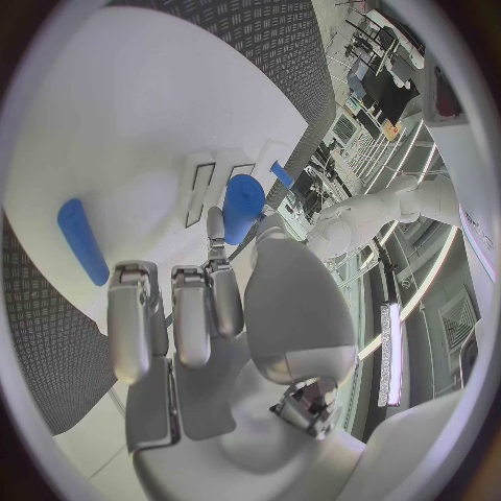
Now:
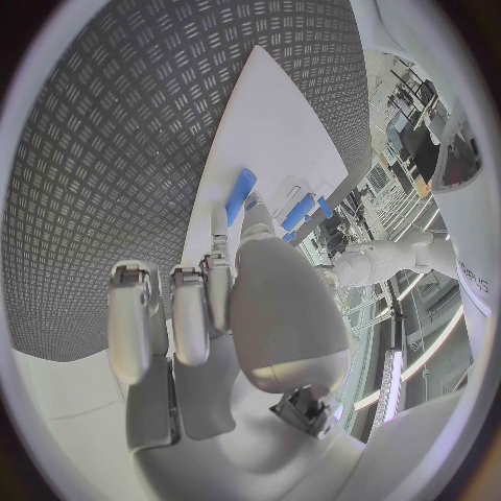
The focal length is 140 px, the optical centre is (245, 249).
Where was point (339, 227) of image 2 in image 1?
[312, 186]
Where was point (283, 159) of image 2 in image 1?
[147, 135]
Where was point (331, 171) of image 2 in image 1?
[278, 124]
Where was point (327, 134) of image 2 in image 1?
[240, 56]
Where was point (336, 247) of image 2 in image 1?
[312, 208]
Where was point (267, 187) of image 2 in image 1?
[150, 191]
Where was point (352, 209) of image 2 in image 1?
[321, 165]
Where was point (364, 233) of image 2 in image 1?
[339, 187]
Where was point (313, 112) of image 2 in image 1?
[173, 19]
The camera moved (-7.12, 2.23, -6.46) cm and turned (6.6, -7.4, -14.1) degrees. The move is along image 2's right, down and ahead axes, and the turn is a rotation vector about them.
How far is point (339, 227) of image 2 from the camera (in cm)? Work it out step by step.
Match in image 1: (312, 186)
Lens distortion: too large to triangulate
Estimated depth ≈ 155.9 cm
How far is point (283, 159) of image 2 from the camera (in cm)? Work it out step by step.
Match in image 1: (147, 135)
Lens distortion: too large to triangulate
Estimated depth ≈ 13.1 cm
